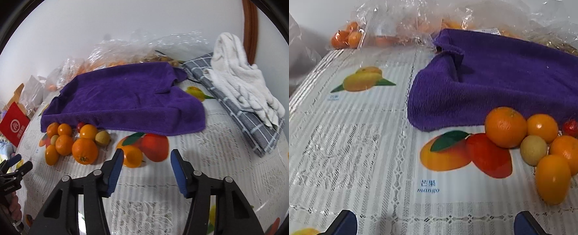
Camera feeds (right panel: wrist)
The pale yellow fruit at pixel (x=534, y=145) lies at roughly 6.2 in from the camera.
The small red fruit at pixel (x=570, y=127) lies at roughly 7.3 in from the camera.
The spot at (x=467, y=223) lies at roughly 4.9 in from the camera.
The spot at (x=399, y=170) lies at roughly 6.2 in from the camera.
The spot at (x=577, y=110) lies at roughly 7.4 in from the camera.
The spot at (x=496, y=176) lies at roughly 6.1 in from the camera.
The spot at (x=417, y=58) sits 12.5 in from the camera.
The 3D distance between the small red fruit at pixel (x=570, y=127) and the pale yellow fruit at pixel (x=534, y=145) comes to 2.9 in.
